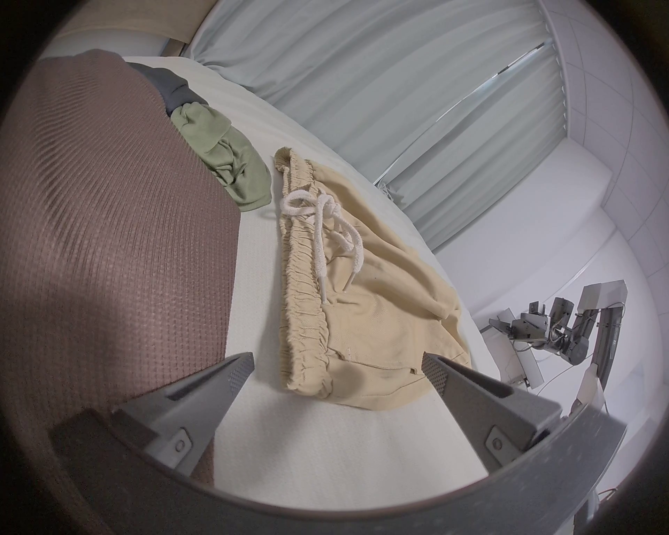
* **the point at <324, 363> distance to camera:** 10 cm
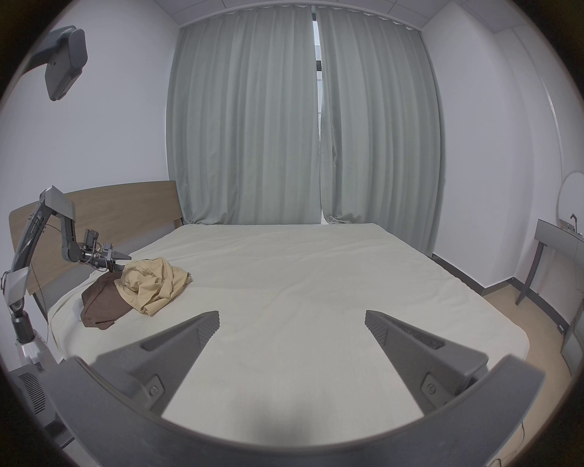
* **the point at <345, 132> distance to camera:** 116 cm
